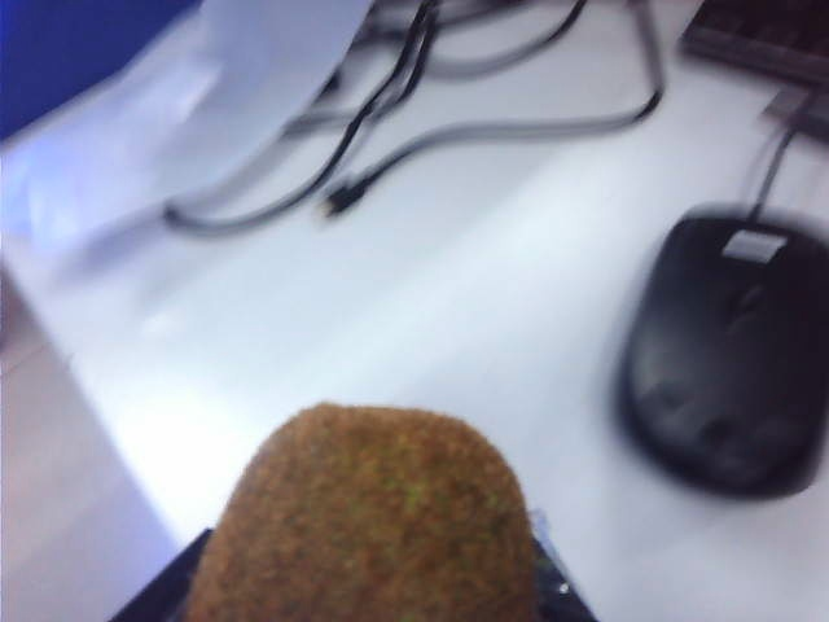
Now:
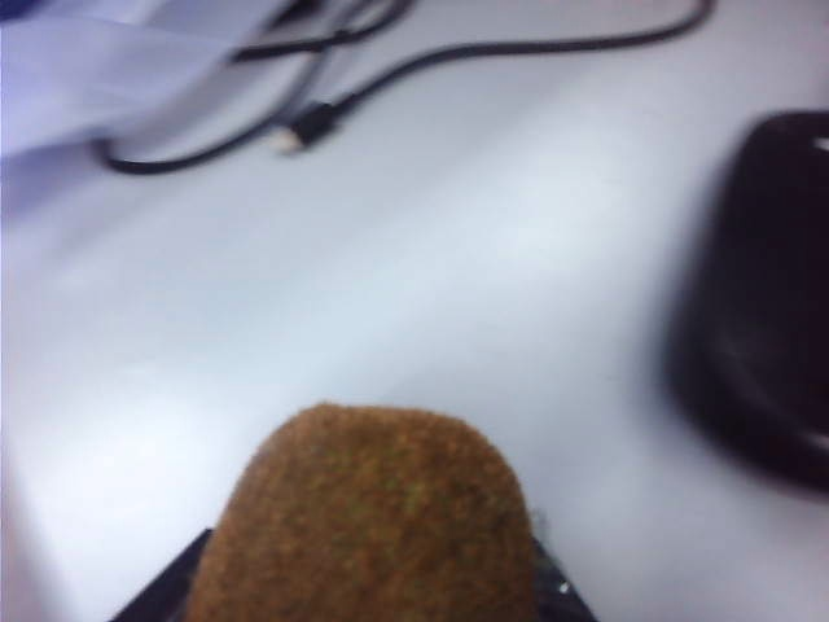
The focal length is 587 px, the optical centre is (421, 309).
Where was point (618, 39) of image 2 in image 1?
[589, 128]
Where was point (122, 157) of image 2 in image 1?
[186, 219]
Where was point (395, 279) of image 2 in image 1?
[414, 331]
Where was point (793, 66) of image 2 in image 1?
[725, 159]
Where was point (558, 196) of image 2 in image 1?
[538, 265]
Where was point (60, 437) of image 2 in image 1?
[162, 453]
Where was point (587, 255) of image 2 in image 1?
[559, 315]
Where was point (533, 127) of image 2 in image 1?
[519, 205]
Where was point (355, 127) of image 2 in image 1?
[378, 199]
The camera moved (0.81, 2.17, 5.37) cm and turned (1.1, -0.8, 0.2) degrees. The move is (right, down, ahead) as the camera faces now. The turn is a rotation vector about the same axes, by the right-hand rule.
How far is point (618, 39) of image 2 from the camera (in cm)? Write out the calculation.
In image 1: (589, 128)
Lens distortion: small
With the camera's turn undone = (589, 128) rotated by (-1.1, 0.8, -0.2) degrees = (596, 139)
Shift in y = 139 - 39 = 100 px
Pixels from centre = 139 - 309 = -170 px
Depth = (focal length * move down - pixels from centre * move ahead) / shift = (587 * 2.17 - (-170) * 5.37) / 100 = (1273.79 - (-912.9)) / 100 = 2186.69 / 100 = 21.9 cm
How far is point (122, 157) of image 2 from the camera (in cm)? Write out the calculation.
In image 1: (186, 219)
Lens distortion: small
With the camera's turn undone = (186, 219) rotated by (-1.1, 0.8, -0.2) degrees = (196, 232)
Shift in y = 232 - 157 = 75 px
Pixels from centre = 232 - 309 = -77 px
Depth = (focal length * move down - pixels from centre * move ahead) / shift = (587 * 2.17 - (-77) * 5.37) / 75 = (1273.79 - (-413.49)) / 75 = 1687.28 / 75 = 22.5 cm
